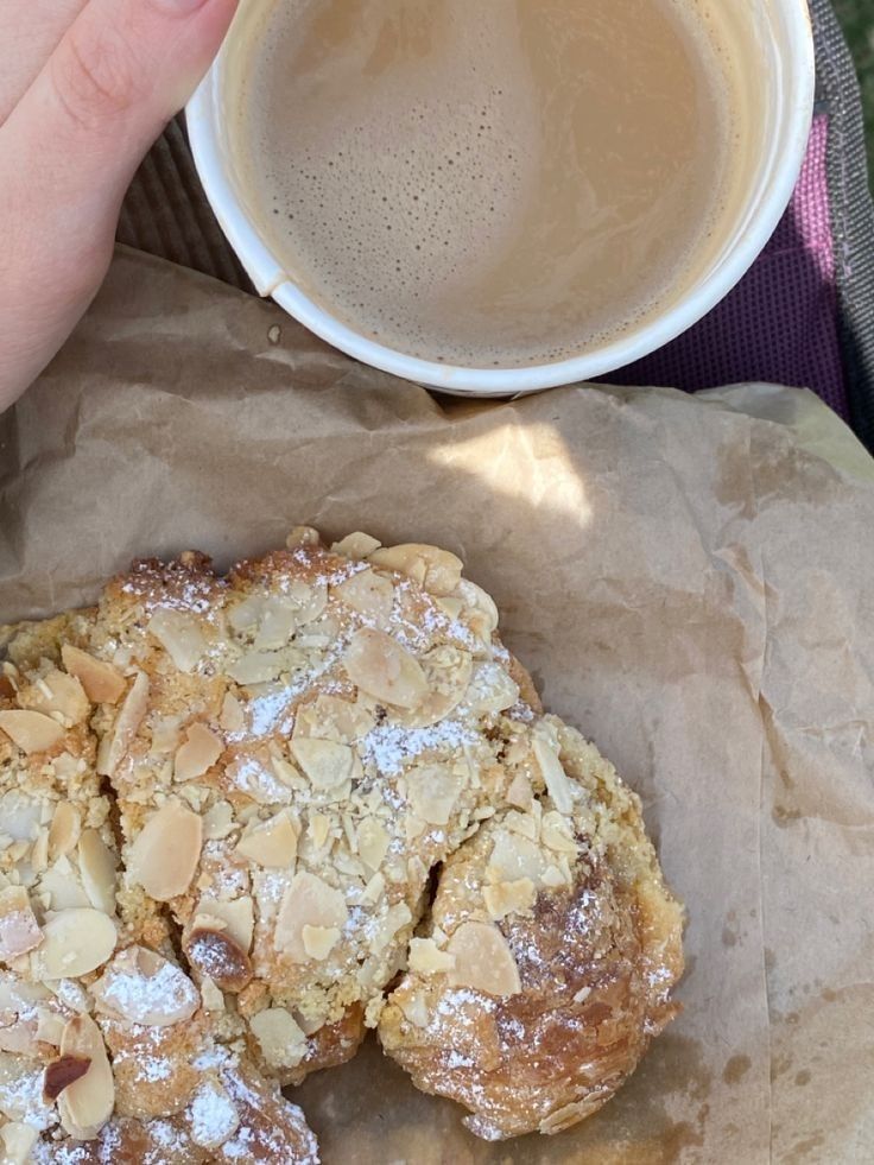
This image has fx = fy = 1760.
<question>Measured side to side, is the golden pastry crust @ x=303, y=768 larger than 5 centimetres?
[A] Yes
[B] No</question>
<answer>[A] Yes</answer>
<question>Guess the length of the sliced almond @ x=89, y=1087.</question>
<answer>1.8 centimetres</answer>
